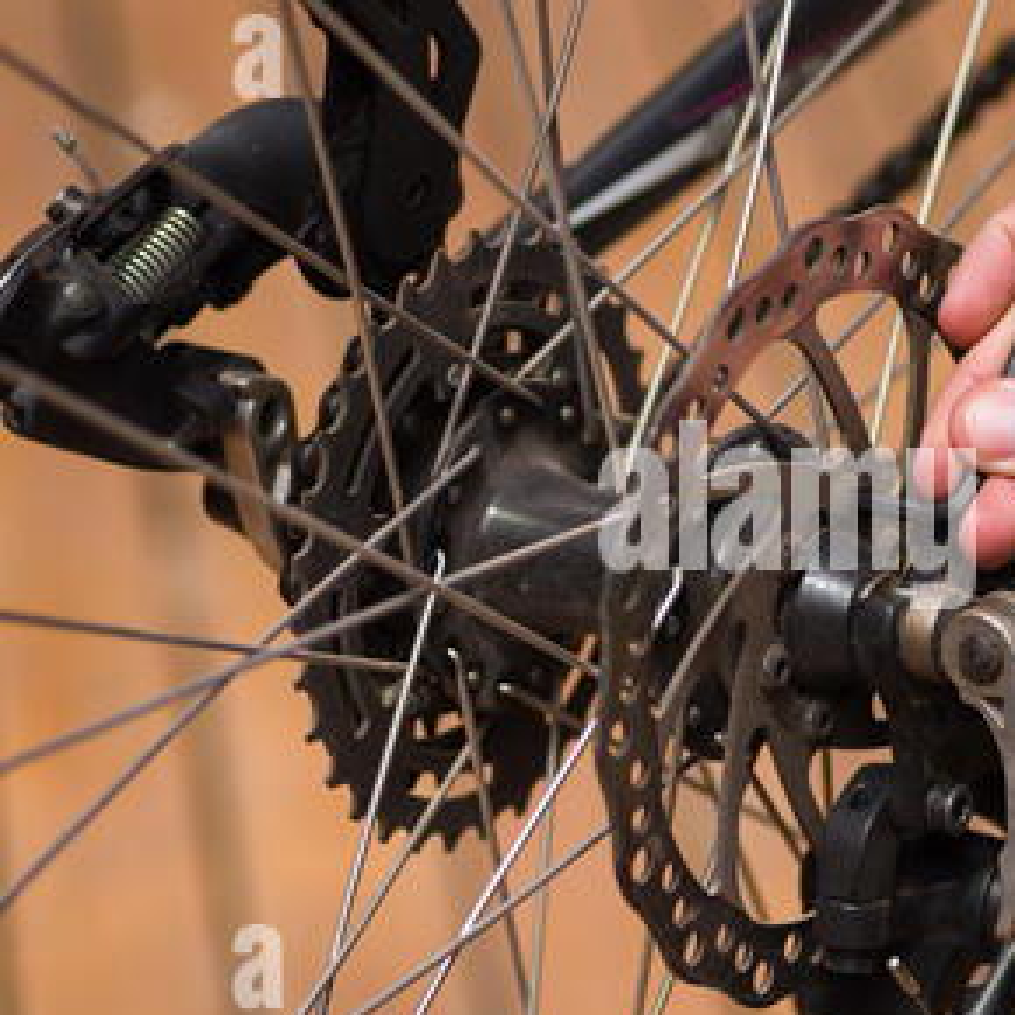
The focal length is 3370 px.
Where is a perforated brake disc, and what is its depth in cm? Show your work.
Pixel: (733, 617)
Edges: (670, 967), (824, 225)
Size in the image = sqrt((824 - 670)**2 + (967 - 225)**2) = 758 px
Real size ~ 15.5 cm
Depth = focal length * real size / size in the image = 3370 * 15.5 / 758 = 68.9 cm
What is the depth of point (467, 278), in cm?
72.6
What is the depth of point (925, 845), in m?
0.729
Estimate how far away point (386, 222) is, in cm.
73.9
